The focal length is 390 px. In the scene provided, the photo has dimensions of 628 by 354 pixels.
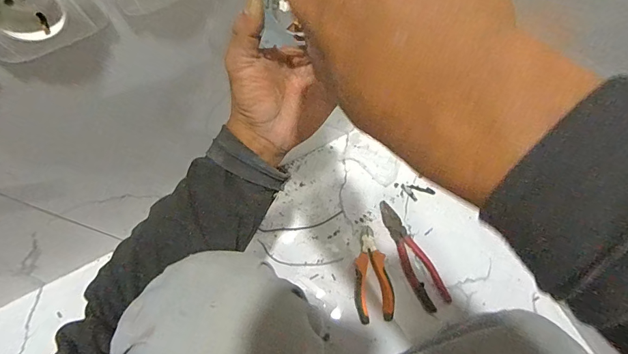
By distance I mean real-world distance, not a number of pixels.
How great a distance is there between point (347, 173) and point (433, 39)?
588 millimetres

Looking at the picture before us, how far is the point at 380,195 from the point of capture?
702mm

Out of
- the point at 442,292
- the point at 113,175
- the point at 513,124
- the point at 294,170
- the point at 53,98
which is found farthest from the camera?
the point at 294,170

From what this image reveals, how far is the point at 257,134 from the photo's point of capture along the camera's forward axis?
0.345 meters

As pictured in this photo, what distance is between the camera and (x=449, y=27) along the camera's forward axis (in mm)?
134

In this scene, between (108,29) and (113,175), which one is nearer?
(108,29)

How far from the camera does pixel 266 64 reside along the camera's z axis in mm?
327

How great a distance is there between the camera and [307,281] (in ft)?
2.155

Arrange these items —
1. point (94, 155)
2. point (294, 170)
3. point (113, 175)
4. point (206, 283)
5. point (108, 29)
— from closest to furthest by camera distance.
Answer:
point (206, 283) < point (108, 29) < point (94, 155) < point (113, 175) < point (294, 170)

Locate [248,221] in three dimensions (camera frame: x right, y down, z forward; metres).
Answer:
(-0.065, 0.044, 0.379)

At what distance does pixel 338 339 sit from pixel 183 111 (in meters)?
0.427

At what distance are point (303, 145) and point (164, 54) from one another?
0.403m

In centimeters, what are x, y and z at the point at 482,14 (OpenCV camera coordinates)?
(5.9, -5.6, 13.4)

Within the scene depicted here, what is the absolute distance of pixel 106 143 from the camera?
43.4 centimetres

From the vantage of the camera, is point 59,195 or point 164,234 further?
point 59,195

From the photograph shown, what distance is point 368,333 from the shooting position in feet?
2.057

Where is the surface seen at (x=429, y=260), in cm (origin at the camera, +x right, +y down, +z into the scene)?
(19.7, 14.3, 66.2)

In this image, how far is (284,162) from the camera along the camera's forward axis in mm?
728

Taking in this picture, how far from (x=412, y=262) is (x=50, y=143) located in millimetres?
537

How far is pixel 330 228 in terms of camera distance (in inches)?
27.06

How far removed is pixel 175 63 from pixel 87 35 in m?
0.092

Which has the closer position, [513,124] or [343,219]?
[513,124]

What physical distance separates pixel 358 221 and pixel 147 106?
405 mm
